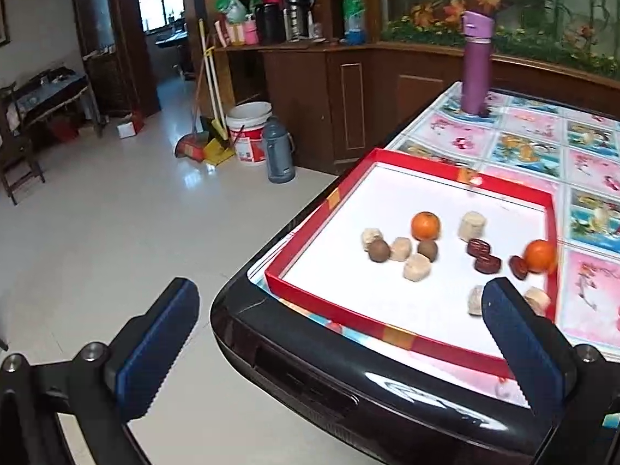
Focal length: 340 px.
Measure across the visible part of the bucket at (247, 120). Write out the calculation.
Actual size ≈ 39.7 cm
Opposite edges: (248, 102), (248, 164)
Apparent size = 164 - 102 = 62 px
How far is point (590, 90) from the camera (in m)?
1.085
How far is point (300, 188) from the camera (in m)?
1.831
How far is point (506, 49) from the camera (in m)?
1.290
